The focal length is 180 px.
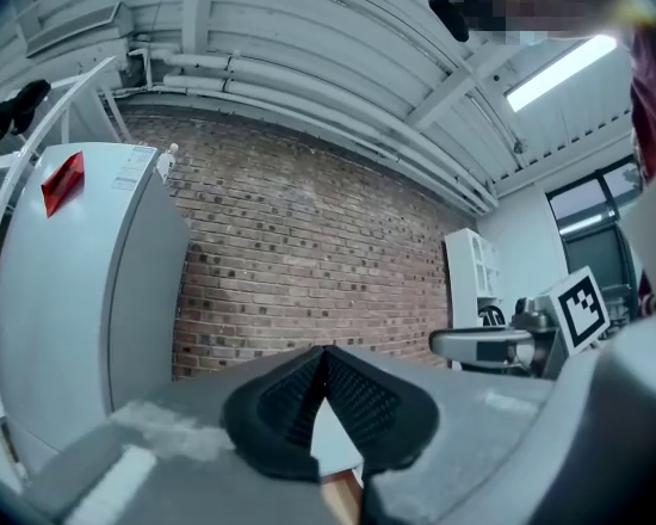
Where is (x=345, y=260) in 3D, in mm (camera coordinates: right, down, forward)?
(111, -11, 1144)

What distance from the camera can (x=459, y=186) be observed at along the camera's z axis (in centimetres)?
168.6

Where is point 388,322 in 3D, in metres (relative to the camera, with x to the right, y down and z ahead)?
(0.417, 0.419, 1.198)

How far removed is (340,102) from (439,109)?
32.93 inches

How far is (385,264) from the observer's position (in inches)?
50.71

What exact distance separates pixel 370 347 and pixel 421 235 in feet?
3.571

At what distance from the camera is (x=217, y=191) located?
877mm

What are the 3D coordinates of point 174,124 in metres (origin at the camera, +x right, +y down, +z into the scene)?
(-1.062, -0.954, 0.795)

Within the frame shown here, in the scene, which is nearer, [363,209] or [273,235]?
[273,235]

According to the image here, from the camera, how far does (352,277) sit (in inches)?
45.03

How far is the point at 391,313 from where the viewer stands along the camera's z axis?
1226 millimetres

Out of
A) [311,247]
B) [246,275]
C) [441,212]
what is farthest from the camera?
[441,212]

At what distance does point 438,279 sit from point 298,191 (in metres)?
1.434

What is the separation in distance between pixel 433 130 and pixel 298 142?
139.9 cm

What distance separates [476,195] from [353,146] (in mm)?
1743

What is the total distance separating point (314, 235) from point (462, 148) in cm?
204.4

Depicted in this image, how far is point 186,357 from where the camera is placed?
66.5 cm

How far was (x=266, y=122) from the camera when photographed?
110.8 centimetres

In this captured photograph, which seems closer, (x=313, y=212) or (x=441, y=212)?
(x=313, y=212)

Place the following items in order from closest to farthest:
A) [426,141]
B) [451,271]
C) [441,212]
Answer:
[426,141], [451,271], [441,212]

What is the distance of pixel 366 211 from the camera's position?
1316 mm

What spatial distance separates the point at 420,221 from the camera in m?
1.603
